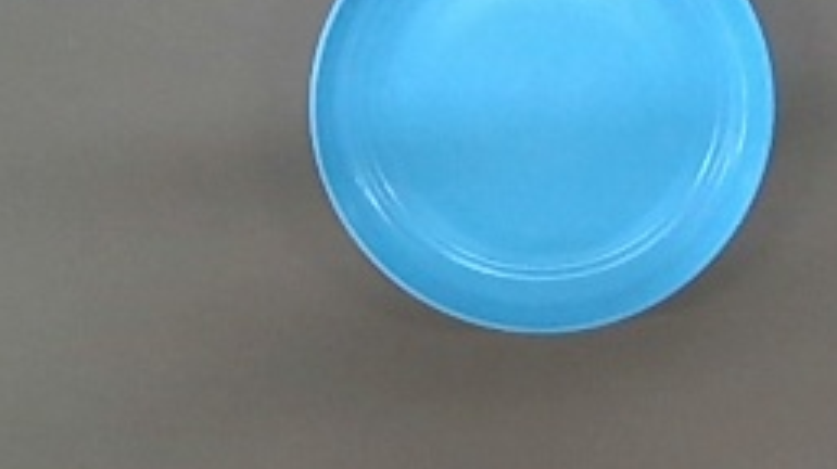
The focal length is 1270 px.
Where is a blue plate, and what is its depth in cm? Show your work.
Pixel: (542, 109)
Endpoints: (311, 107), (773, 107)
Apparent size = 773 - 311 = 462 px
Physical size ≈ 19.7 cm
Distance from the camera = focal length · physical size / apparent size = 1270 · 19.7 / 462 = 54.2 cm
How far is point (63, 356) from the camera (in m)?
0.584
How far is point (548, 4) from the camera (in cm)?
54.7
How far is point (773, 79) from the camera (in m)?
0.561
